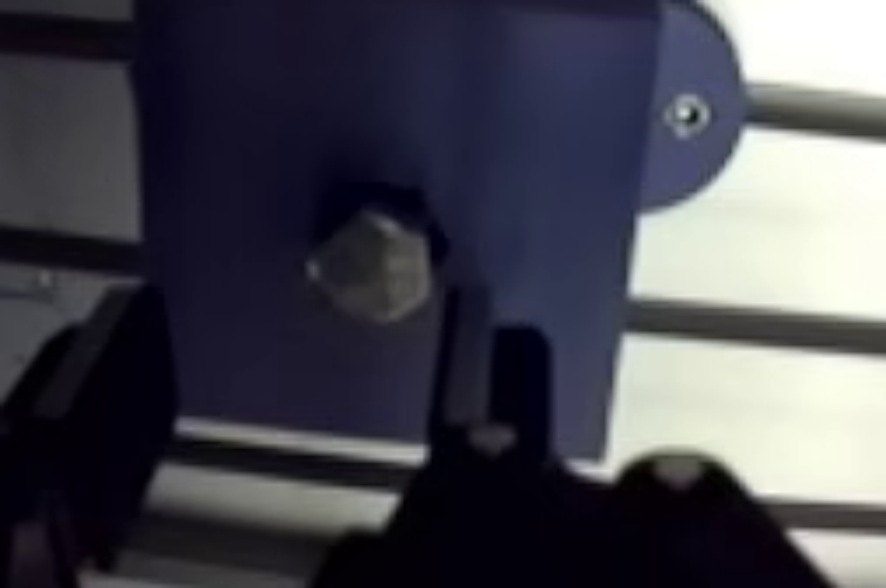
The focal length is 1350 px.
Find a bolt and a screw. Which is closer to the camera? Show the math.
Bolt: at (372, 260), depth ≈ 18.9 cm
Screw: at (691, 110), depth ≈ 24.9 cm
Compare the depths: 18.9 < 24.9
Closer: bolt
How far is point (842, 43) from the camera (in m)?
0.252
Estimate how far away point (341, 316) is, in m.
0.200
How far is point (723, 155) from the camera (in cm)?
24.9
